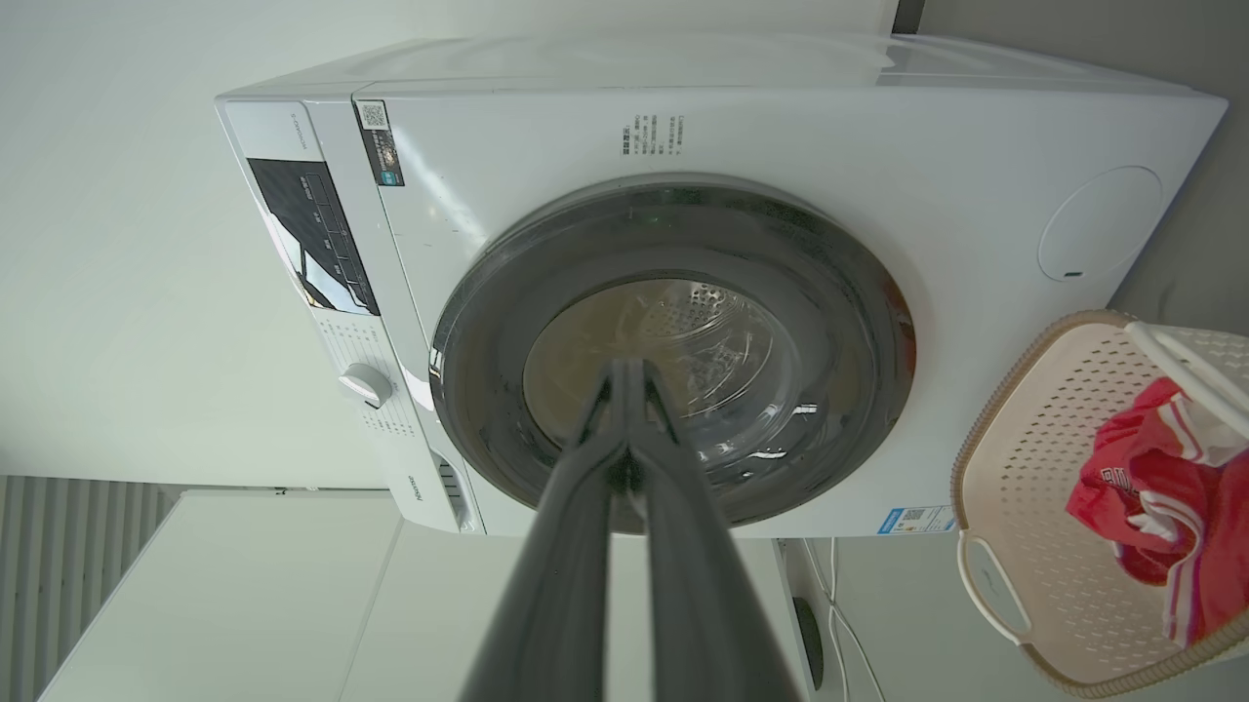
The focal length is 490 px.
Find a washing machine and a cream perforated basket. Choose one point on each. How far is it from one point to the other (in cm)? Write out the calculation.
Washing machine: at (804, 215), depth ≈ 36.8 cm
Cream perforated basket: at (1090, 637), depth ≈ 42.0 cm
Difference across the image ≈ 47.2 cm
Depth difference = 42.0 − 36.8 = 5.2 cm
Distance = √(difference across the image² + depth difference²) = √(47.2² + 5.2²) = 47.5 cm
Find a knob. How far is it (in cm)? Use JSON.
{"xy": [362, 378], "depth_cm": 52.9}
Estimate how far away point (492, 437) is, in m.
0.551
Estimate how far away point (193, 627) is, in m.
1.184
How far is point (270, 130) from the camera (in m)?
0.375
